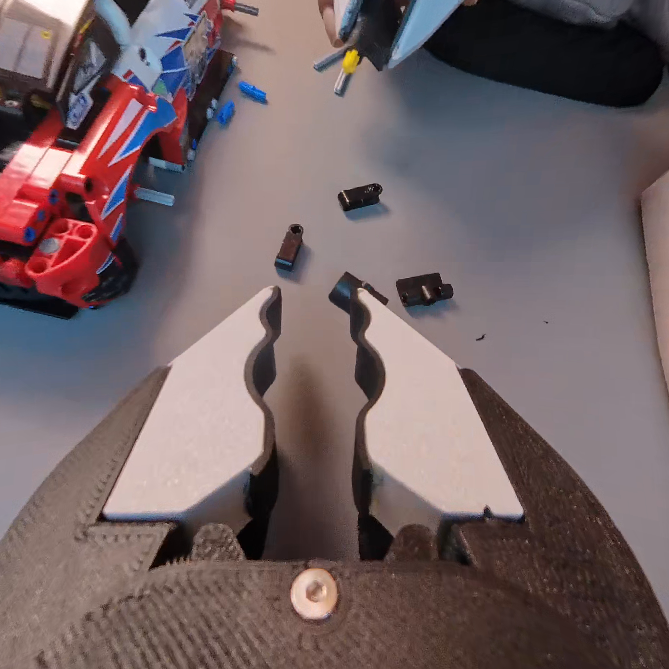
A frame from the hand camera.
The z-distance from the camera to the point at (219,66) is 22 cm.
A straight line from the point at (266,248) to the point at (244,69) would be 13 cm long.
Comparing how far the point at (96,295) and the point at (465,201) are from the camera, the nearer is the point at (96,295).
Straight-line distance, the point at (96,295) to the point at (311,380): 9 cm.
